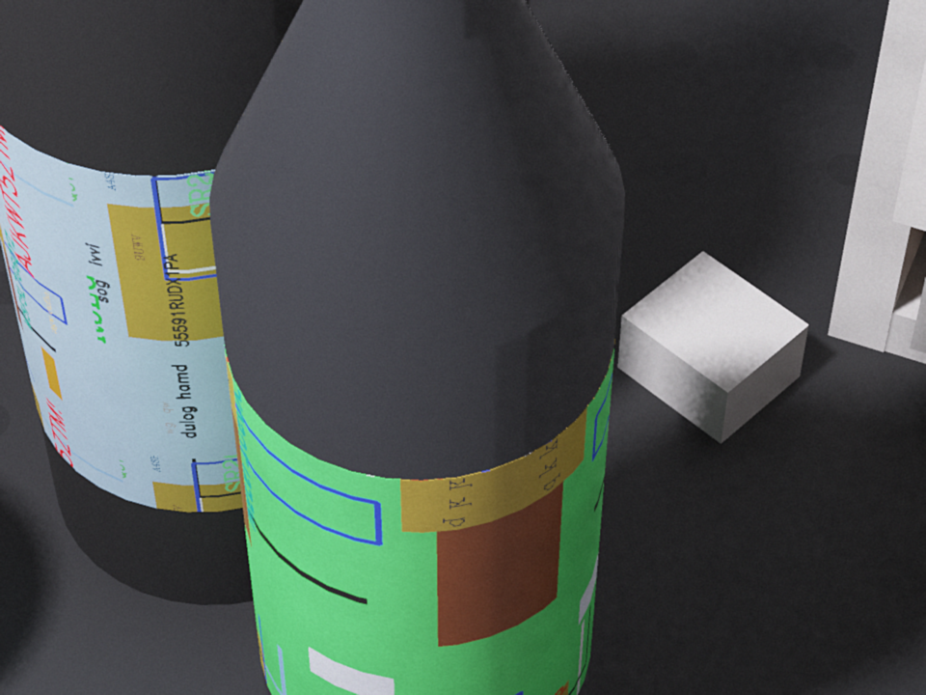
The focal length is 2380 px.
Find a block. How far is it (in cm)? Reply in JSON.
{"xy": [712, 346], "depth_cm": 62.7}
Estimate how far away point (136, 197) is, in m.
0.486
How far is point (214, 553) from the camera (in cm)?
58.3
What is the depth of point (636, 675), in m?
0.587
